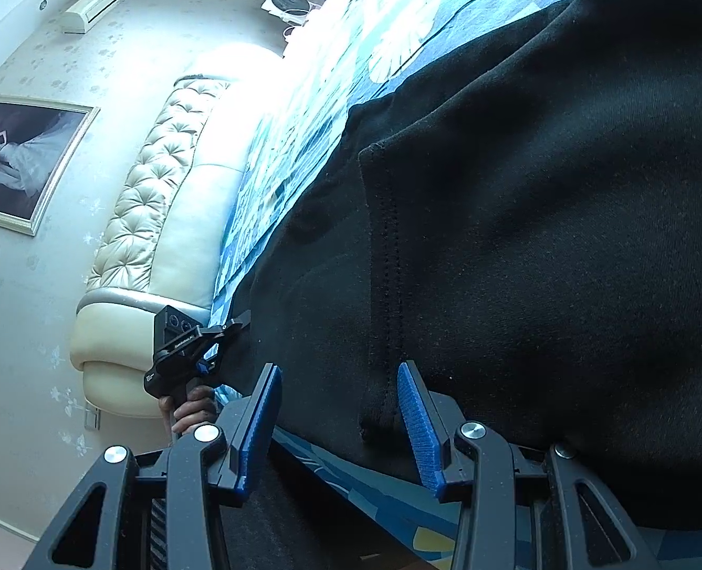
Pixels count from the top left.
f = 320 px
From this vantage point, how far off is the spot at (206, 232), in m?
It's 1.145 m away.
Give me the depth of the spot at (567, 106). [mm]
It's about 77 mm away.
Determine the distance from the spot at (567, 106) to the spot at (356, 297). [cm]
That's roughly 13.9 cm.
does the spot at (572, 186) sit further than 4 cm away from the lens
yes
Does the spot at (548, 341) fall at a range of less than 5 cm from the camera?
no
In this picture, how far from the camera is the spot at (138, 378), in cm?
It's about 95.6 cm away.
